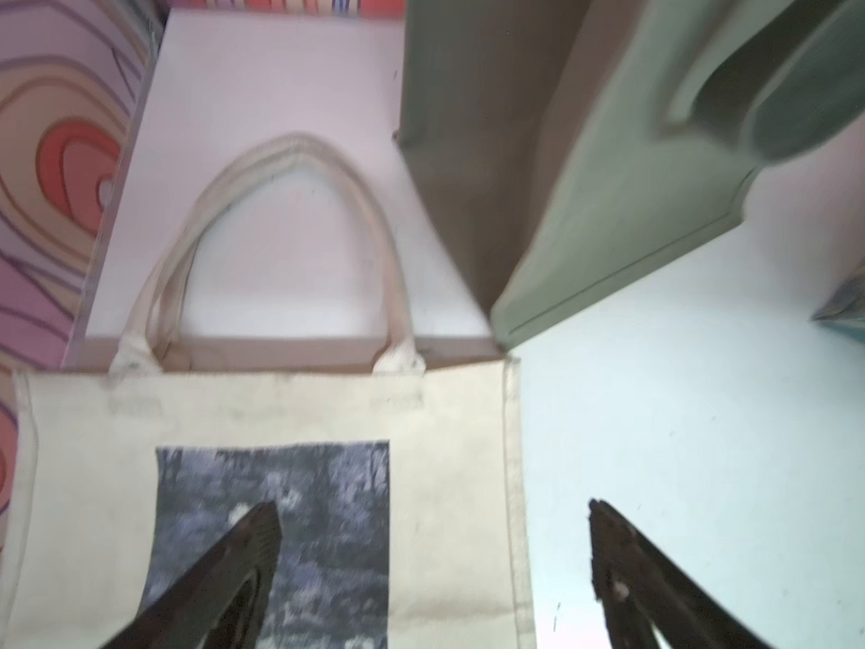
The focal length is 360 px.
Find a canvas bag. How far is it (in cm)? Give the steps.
Location: (435, 422)
Endpoints: (17, 392), (517, 392)
Size in pixels = 517 - 17 = 500 px
Real size ~ 35.5 cm
Depth = focal length * real size / size in pixels = 360 * 35.5 / 500 = 25.6 cm
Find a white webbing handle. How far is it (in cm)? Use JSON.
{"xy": [276, 158], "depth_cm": 33.2}
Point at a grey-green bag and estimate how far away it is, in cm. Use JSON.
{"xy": [590, 174], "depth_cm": 15.7}
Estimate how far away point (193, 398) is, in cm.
25.7
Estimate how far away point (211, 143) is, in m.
0.337
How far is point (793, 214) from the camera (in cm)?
32.8
